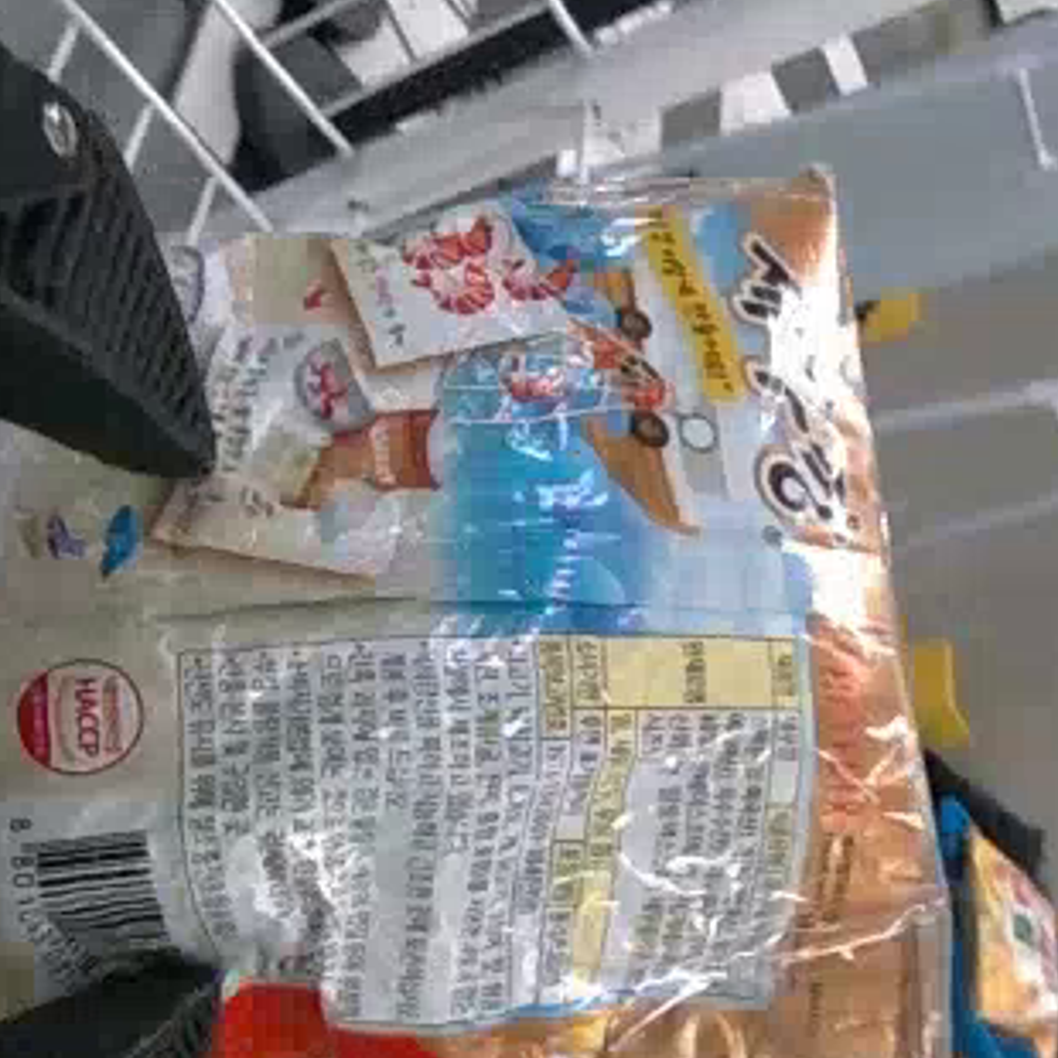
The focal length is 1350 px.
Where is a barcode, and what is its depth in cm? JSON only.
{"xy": [93, 892], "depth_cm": 15.0}
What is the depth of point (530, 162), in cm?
36.4
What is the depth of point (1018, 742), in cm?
169.4
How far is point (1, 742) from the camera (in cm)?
15.1
